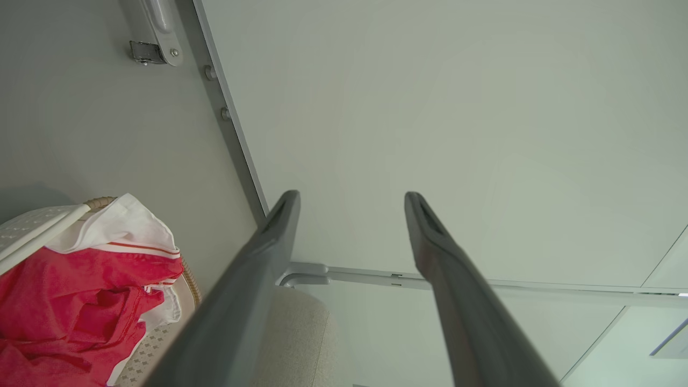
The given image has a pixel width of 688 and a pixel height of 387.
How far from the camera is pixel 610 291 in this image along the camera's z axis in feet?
2.453

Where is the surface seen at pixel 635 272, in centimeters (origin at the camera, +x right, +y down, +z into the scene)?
(82.4, 25.5, 69.6)

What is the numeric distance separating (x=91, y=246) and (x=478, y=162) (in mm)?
717

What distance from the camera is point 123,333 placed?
334 millimetres

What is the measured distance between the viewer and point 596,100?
49.0cm

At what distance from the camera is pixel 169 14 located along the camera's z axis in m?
0.457

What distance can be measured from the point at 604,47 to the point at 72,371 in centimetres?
88.8

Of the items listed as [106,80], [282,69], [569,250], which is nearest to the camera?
[106,80]

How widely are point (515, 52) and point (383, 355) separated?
1336 millimetres

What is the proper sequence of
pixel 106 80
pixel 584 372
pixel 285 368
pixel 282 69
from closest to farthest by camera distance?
pixel 106 80 < pixel 285 368 < pixel 282 69 < pixel 584 372

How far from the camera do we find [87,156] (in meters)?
0.412

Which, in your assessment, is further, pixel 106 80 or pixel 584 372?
pixel 584 372

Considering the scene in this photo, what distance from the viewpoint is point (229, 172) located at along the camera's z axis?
0.773 metres

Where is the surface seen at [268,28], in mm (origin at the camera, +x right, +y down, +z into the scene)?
(-162, -329, 546)

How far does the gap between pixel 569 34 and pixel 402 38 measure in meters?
0.291

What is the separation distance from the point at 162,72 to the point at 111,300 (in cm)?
45.5

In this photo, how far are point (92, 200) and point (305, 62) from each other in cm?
45.3

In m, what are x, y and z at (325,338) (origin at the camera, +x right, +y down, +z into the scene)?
(-0.046, 0.367, 0.613)

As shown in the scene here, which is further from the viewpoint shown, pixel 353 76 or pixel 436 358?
pixel 436 358

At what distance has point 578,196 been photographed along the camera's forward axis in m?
0.608

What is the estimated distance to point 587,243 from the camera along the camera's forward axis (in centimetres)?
67.6

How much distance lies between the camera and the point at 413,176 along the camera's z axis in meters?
0.681
